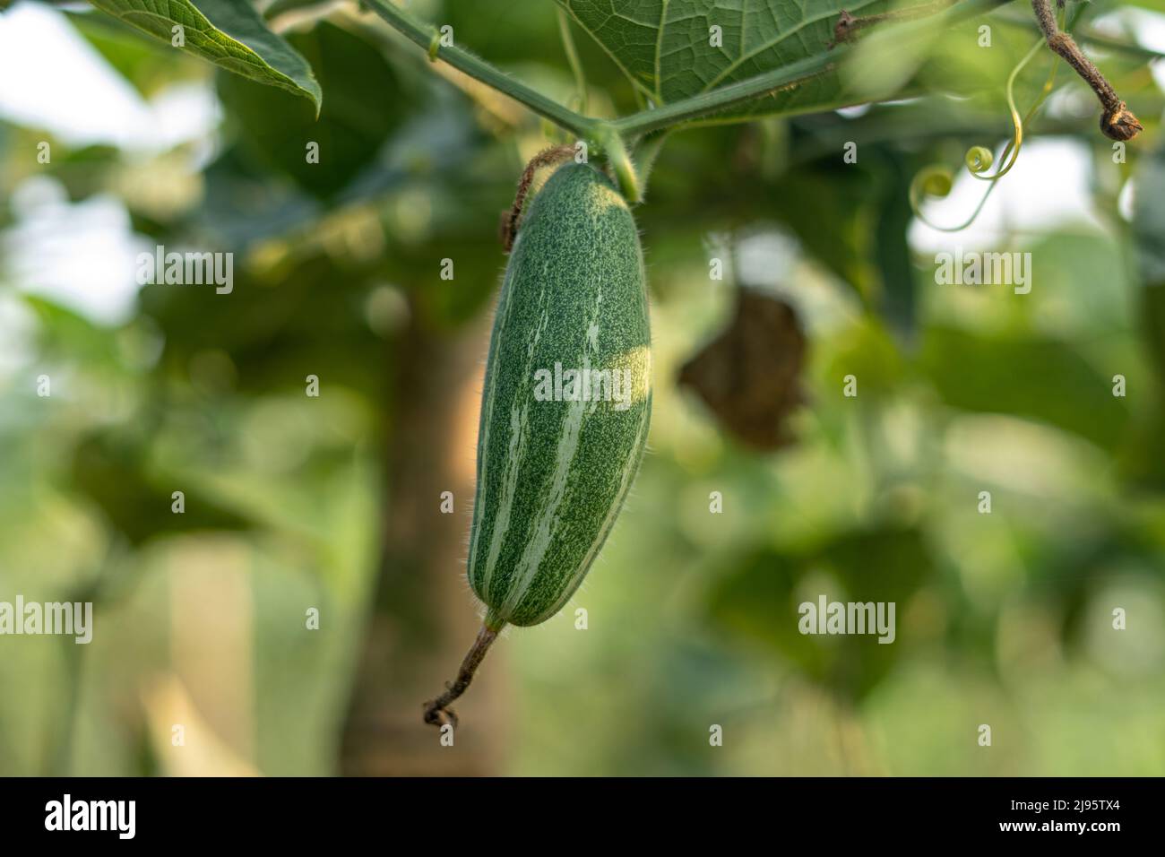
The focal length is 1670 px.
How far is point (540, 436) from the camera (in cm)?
29.5
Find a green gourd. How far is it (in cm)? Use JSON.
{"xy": [556, 406], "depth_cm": 29.5}
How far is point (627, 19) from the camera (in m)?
0.332
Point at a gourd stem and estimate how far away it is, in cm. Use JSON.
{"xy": [462, 679], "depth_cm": 30.5}
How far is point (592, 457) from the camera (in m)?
0.298
